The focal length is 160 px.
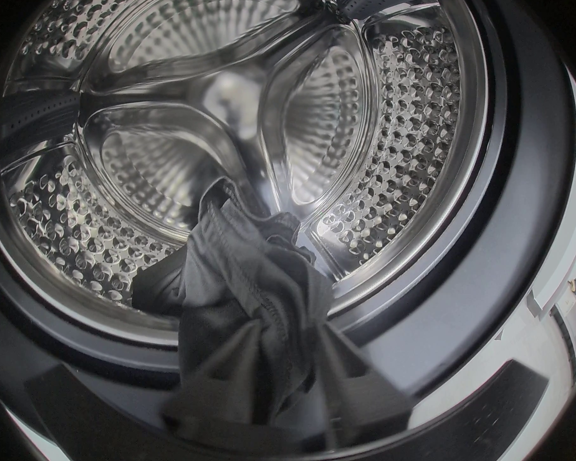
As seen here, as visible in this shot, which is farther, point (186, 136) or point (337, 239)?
point (337, 239)

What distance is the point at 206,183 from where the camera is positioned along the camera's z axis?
0.244 m

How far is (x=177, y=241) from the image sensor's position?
0.828ft

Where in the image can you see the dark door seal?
[512,199]

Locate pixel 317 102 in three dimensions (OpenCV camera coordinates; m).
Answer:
(0.051, -0.217, 0.231)

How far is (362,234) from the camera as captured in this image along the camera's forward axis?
250mm

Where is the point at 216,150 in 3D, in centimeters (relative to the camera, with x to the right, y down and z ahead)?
(-10.5, -11.9, 21.6)

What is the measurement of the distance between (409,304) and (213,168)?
0.284m

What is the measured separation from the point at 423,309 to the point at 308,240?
236 mm

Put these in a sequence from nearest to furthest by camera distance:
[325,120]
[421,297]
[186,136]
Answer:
[421,297] < [186,136] < [325,120]

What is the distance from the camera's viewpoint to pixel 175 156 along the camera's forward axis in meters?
0.211

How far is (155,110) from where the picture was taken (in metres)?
0.151

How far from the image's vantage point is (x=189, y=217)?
0.268 metres

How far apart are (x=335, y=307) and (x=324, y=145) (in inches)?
11.00

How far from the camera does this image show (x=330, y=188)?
32.2cm

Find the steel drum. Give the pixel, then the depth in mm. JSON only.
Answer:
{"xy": [372, 118], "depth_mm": 243}

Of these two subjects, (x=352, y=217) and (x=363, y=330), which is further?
(x=352, y=217)

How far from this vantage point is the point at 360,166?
28.2cm

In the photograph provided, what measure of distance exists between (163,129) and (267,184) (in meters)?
0.183

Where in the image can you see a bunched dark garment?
[246,275]
